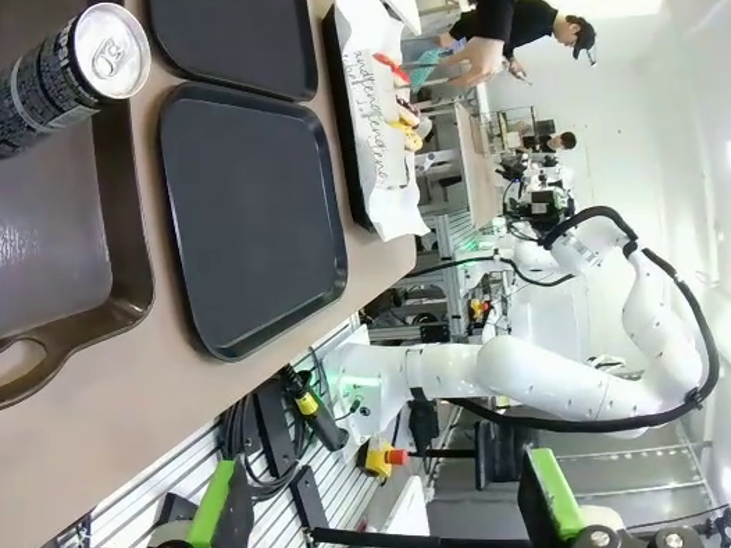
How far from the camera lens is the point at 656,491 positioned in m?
3.474

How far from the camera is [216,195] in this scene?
1.533ft

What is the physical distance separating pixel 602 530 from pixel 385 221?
728mm

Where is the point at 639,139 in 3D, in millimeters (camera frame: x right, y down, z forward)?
(2551, -1315, 4132)

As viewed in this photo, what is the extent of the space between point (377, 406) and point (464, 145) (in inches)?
84.47

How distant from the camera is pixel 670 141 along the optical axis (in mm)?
3998

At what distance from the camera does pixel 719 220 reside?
346.8cm

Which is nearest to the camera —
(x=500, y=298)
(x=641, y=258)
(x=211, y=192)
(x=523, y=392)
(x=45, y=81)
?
(x=45, y=81)

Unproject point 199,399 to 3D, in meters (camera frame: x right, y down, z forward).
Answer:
(-0.148, 0.109, 0.417)

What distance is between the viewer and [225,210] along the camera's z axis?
48.1 cm

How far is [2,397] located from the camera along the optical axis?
21.6 centimetres

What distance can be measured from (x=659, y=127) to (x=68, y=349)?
4.967 metres

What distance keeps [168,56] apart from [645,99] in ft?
15.766

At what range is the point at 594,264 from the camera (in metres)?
1.108

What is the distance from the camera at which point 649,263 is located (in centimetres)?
100.3

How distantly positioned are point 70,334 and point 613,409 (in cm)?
90.0

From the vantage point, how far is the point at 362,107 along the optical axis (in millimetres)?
740

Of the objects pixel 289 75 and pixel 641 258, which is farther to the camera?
pixel 641 258

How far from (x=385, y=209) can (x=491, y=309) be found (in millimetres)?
2365

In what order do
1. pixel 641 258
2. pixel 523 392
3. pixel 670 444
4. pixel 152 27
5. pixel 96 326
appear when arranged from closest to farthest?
pixel 96 326, pixel 152 27, pixel 523 392, pixel 641 258, pixel 670 444

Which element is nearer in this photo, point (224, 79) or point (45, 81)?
point (45, 81)

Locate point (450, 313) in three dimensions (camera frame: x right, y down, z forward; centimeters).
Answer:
(49.8, 22.8, 288.8)

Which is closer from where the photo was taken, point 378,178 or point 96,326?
point 96,326
